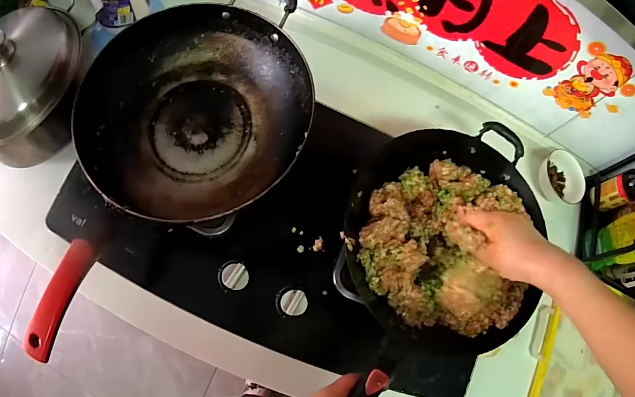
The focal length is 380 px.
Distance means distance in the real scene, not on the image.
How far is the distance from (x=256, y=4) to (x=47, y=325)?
620 millimetres

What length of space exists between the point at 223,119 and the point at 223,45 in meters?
0.12

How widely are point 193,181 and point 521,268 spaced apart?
42.8cm

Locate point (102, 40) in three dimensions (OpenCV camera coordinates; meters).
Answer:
(-0.417, -0.294, 0.597)

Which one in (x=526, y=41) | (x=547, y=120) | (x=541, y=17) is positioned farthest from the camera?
(x=547, y=120)

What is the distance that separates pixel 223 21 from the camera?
516 mm

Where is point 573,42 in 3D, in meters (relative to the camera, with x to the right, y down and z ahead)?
(0.401, -0.240, 0.459)

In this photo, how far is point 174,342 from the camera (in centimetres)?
49.6

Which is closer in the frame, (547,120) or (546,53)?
(546,53)

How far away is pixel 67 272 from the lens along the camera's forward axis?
0.32m

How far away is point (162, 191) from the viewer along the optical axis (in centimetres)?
48.9

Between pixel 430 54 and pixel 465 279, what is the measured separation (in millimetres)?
413

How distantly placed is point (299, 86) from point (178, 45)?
20.7 centimetres

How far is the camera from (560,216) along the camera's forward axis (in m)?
0.72

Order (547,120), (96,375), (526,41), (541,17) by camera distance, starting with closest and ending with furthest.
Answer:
(541,17) → (526,41) → (547,120) → (96,375)

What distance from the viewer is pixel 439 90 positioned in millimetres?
695

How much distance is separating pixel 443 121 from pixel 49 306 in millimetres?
688

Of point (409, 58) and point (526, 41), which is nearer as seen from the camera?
point (526, 41)

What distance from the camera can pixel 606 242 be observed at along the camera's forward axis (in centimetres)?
60.0

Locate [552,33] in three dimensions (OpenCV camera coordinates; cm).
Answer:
(36.5, -25.2, 46.6)

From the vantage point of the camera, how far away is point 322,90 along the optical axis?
2.167 feet

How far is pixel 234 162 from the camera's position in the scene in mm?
529
